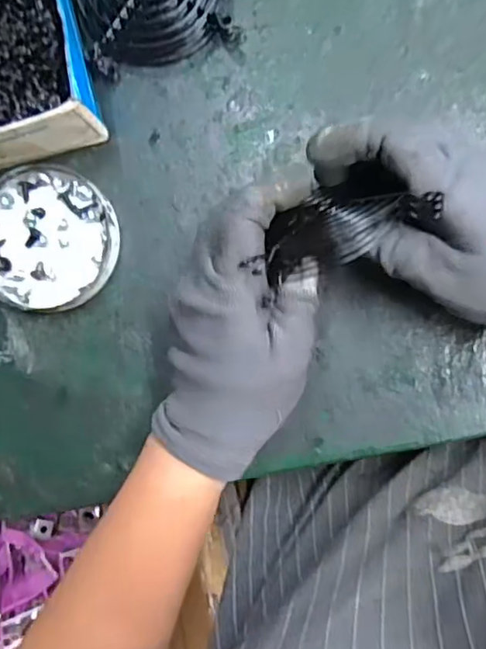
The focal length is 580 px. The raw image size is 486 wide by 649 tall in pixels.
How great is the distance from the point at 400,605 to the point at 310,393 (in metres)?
0.118

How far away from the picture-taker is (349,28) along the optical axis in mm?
334

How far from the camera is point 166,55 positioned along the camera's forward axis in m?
0.347

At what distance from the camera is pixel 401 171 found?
0.837 ft

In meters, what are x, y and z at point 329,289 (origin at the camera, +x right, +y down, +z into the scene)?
(0.050, -0.021, 0.331)

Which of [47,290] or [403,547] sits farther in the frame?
[47,290]

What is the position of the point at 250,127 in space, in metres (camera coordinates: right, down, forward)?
(0.005, -0.117, 0.339)

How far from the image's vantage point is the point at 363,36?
13.07 inches

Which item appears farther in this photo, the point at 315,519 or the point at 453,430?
the point at 315,519

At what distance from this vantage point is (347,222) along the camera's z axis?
27.5 cm

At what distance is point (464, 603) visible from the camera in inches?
9.43

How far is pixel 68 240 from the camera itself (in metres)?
0.351

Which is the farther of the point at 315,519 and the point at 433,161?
the point at 315,519

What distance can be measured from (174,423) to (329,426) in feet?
0.313

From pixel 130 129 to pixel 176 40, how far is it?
0.060 m

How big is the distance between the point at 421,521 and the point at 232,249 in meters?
0.175

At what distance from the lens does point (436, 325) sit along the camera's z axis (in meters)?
0.321

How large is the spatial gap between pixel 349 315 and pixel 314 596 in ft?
0.481

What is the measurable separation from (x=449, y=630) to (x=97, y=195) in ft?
0.938

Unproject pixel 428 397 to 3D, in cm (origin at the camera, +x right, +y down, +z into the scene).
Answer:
(10.4, 4.0, 32.0)

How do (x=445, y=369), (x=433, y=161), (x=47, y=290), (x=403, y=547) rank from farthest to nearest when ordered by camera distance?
1. (x=47, y=290)
2. (x=445, y=369)
3. (x=403, y=547)
4. (x=433, y=161)

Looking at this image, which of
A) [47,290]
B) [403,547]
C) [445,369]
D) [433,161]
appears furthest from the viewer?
[47,290]

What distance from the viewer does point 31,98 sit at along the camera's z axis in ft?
1.094
